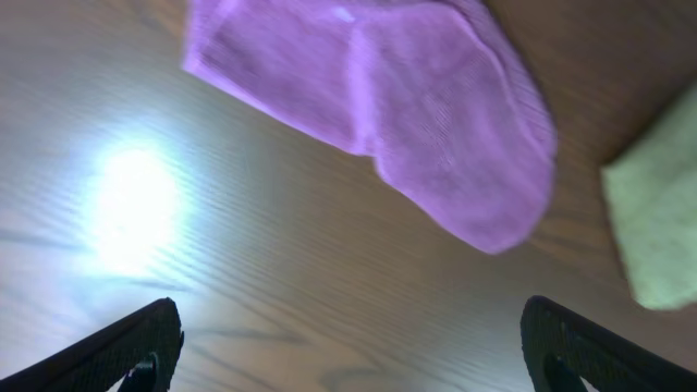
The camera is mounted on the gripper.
Q1. Pulling the green cloth at (649, 179) toward the side edge of the photo it's closest to: right or left?
A1. Right

Q2. Should a rope on the green cloth at (649, 179) be pulled rightwards to centre it in the frame?
A2. No

